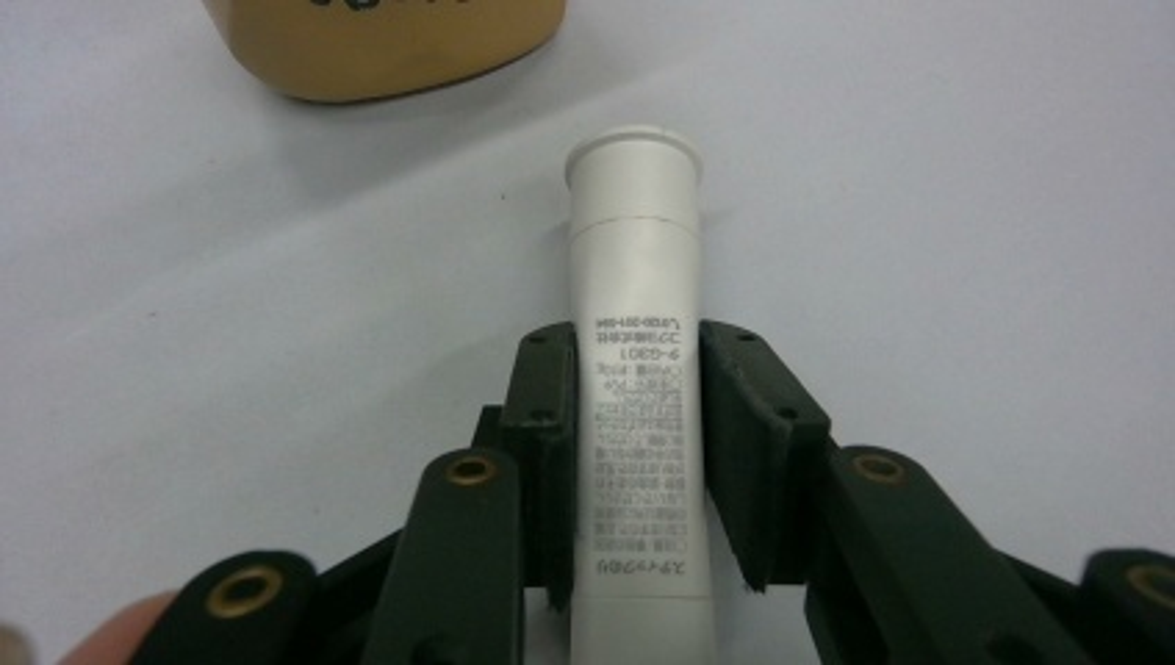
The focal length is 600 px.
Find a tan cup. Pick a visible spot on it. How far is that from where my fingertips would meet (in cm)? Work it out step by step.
Where the fingertips would meet: at (637, 373), depth ≈ 11.4 cm
Tan cup: at (331, 48), depth ≈ 12.1 cm
Forward = object depth - fingertip depth = 12.1 - 11.4 = 0.7 cm
Right of the fingertips ≈ -6.1 cm
Down from the fingertips ≈ -6.5 cm
Distance = √(forward² + right² + down²) = √(0.7² + (-6.1)² + (-6.5)²) = 8.9 cm
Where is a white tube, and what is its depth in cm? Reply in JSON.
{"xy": [641, 608], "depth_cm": 7.7}
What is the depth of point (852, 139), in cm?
13.9
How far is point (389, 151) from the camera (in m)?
0.14
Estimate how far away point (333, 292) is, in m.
0.12
